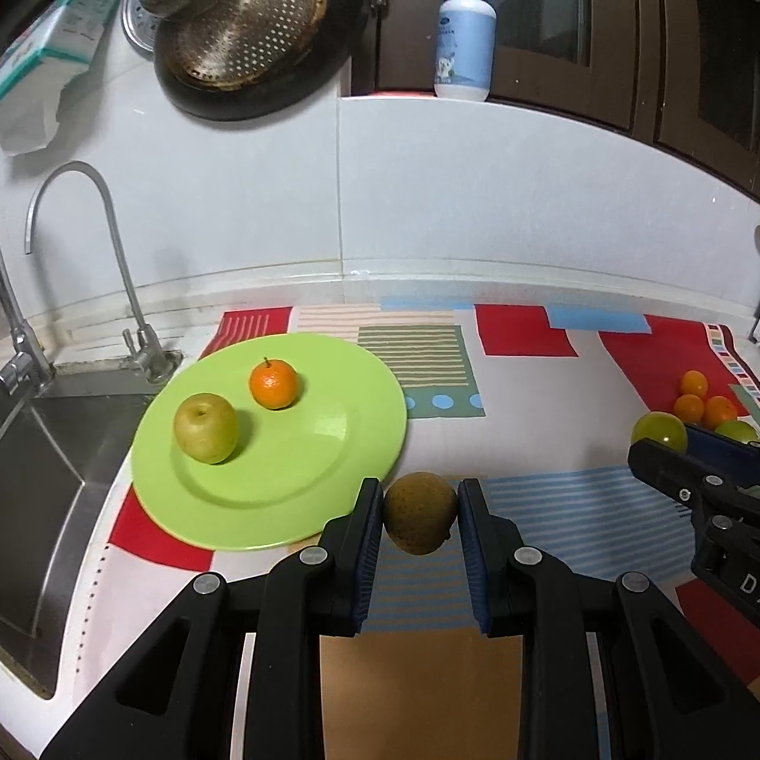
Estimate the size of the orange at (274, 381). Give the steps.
Actual size ≈ 3.9 cm
Edges: (274, 359), (274, 409)
Size in the image = 409 - 359 = 50 px
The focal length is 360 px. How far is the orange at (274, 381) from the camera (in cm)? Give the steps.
Distance from the camera = focal length × actual size / size in the image = 360 × 3.9 / 50 = 28.1 cm
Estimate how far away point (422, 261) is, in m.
0.389
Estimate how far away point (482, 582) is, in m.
0.075
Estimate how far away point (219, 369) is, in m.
0.296
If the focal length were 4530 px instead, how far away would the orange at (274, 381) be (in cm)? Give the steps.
Distance from the camera = focal length × actual size / size in the image = 4530 × 3.9 / 50 = 353.3 cm
